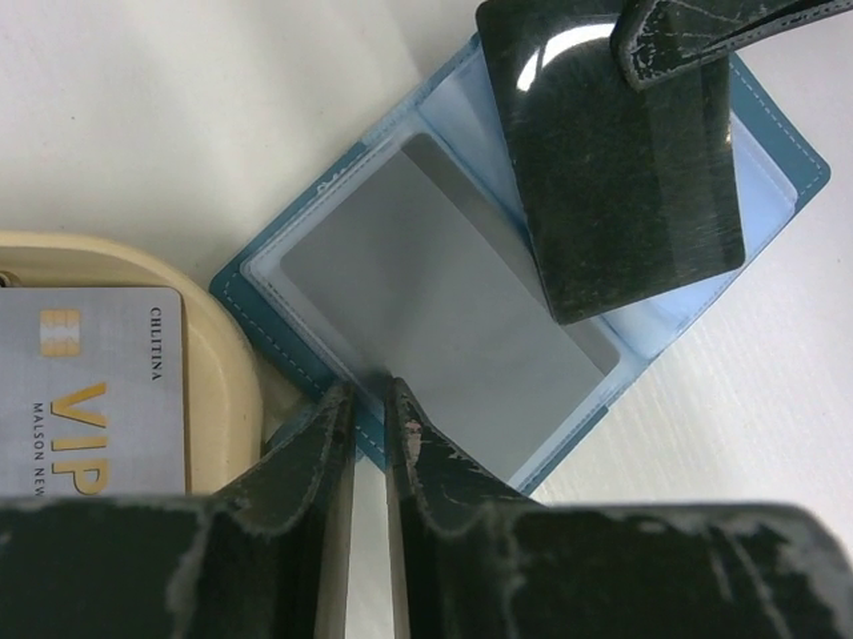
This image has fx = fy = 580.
If a scanner swept across the photo starting from its right edge, which would it reach first, the glossy black card @ (x=620, y=152) or the pale VIP credit card @ (x=55, y=360)? Answer: The glossy black card.
If this photo were flipped left-to-right, would the glossy black card @ (x=620, y=152) be to the right or left of the pale VIP credit card @ (x=55, y=360)? Answer: Left.
